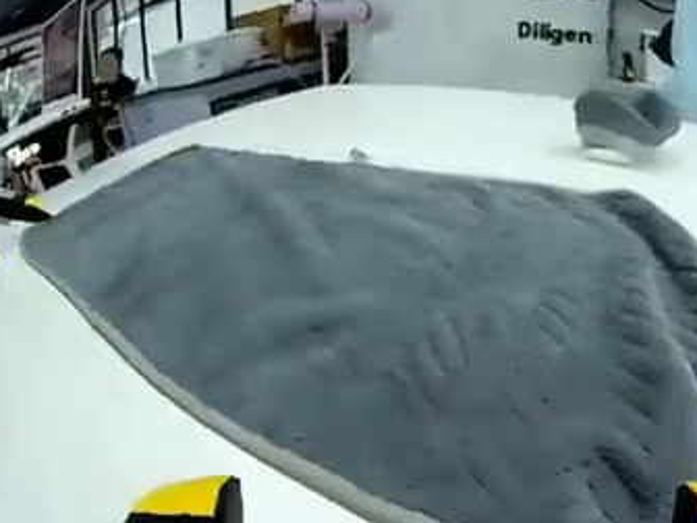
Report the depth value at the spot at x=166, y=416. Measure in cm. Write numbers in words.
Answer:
Twenty centimetres.
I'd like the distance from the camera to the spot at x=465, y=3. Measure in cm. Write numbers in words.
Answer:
Two hundred twenty-three centimetres.
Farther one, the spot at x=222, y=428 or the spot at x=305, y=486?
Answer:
The spot at x=222, y=428.
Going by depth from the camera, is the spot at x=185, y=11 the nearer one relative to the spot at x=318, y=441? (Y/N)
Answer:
N.
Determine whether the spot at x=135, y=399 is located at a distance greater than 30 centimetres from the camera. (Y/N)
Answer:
N.
